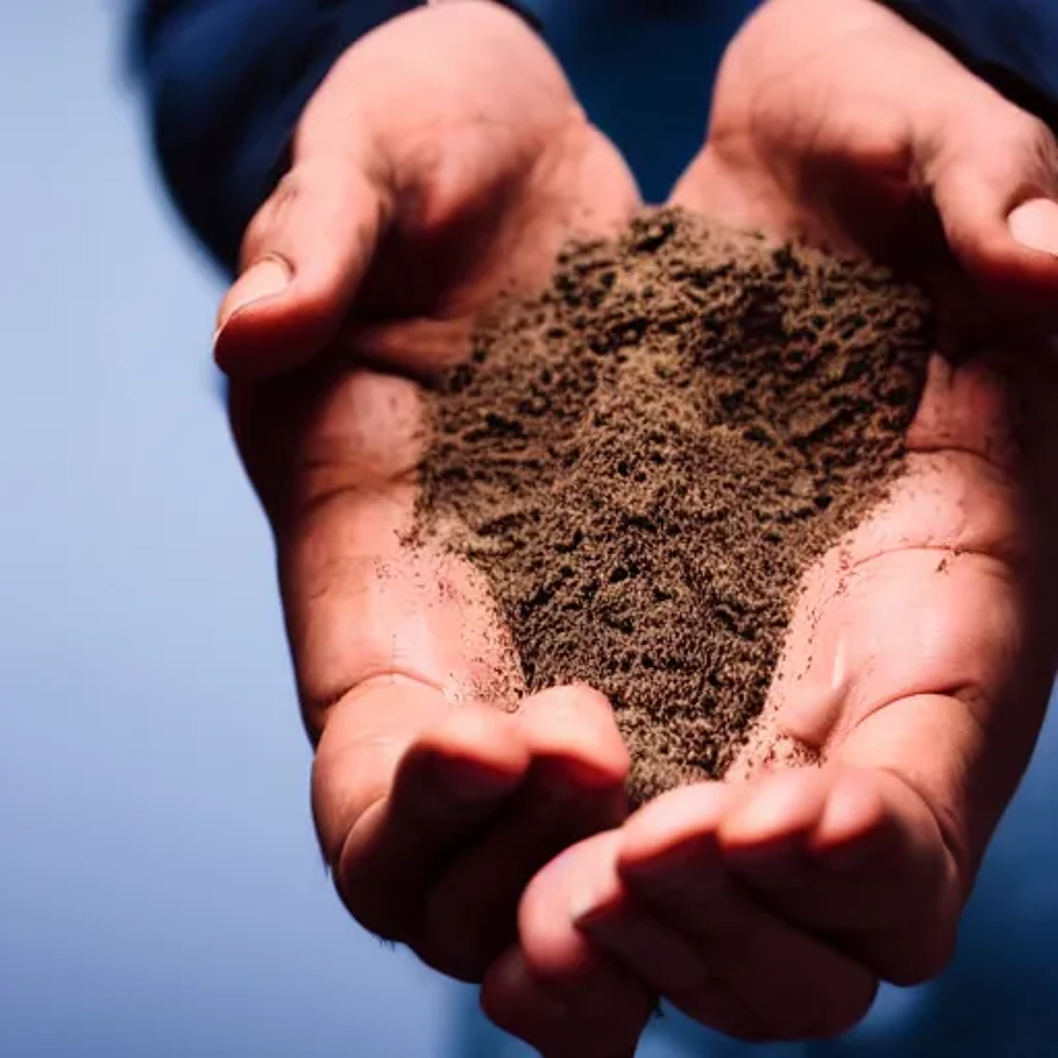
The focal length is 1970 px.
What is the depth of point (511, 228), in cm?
45.1
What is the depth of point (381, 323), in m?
0.428
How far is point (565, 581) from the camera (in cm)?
37.5
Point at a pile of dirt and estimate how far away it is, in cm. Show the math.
Location: (672, 468)
Opposite edges: (577, 678), (771, 249)
Span in the image = sqrt((771 - 577)**2 + (678 - 249)**2) = 471 px
Real span ~ 9.5 cm
Distance = focal length * real span / span in the image = 1970 * 9.5 / 471 = 39.7 cm
